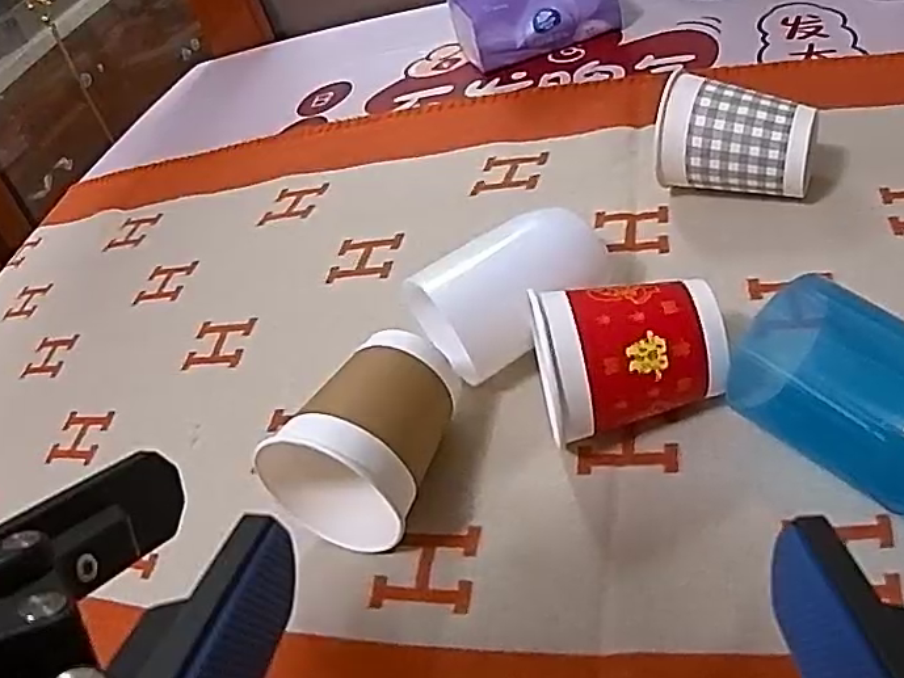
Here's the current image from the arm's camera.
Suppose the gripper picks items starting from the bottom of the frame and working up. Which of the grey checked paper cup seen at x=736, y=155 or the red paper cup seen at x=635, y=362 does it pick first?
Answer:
the red paper cup
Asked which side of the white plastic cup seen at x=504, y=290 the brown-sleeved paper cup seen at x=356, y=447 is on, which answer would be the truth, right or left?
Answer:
left
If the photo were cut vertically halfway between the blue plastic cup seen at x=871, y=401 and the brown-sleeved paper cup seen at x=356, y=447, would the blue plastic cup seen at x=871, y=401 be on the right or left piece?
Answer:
right
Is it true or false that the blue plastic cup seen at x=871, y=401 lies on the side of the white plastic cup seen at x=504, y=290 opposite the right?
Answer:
false
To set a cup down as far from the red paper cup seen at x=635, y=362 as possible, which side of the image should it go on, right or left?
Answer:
left
